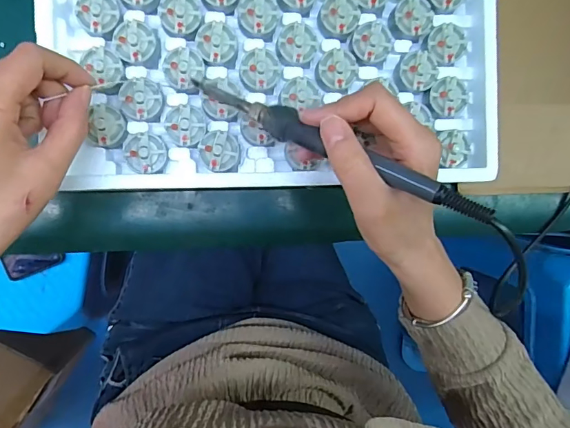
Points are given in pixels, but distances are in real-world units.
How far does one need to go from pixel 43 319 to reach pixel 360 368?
1.460 feet

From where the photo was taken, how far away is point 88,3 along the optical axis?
0.988 ft

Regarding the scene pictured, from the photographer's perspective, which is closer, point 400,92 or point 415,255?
point 415,255

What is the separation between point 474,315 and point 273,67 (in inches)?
9.17

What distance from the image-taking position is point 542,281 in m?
0.735

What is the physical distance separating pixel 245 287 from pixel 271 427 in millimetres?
261

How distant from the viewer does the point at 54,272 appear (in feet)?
1.963

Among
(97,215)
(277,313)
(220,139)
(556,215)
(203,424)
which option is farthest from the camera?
(277,313)

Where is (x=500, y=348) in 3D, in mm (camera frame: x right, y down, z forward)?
(155, 96, 312)

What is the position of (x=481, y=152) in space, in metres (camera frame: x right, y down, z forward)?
(0.157, -0.049, 0.341)

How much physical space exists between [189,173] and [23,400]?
72.1 centimetres

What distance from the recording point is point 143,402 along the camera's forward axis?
375mm

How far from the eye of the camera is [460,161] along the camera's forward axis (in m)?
0.349

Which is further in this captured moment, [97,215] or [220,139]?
[97,215]

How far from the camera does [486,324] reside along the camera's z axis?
308 millimetres

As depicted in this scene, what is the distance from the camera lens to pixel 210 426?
10.06 inches

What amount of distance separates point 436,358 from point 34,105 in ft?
1.105

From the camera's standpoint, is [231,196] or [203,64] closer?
[203,64]

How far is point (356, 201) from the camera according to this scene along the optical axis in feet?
0.817

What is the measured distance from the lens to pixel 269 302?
540 mm

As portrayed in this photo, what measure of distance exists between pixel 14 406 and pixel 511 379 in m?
0.828

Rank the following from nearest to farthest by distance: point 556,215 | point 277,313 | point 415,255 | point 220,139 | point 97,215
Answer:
1. point 415,255
2. point 220,139
3. point 97,215
4. point 556,215
5. point 277,313

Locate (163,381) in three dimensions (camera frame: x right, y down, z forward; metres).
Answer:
(-0.111, 0.152, 0.386)
